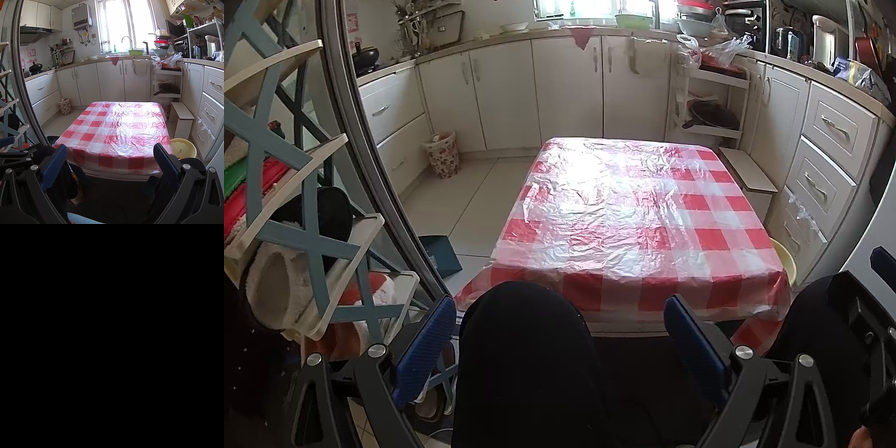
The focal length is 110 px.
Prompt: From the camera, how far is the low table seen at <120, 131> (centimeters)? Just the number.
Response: 48.5

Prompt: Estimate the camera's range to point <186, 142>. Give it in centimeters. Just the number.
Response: 56.4

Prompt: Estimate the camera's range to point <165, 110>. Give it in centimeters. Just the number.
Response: 123.8

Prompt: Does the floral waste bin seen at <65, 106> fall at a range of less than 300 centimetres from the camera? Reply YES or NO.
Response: YES

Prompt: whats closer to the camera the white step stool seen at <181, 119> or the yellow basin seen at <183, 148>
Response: yellow basin

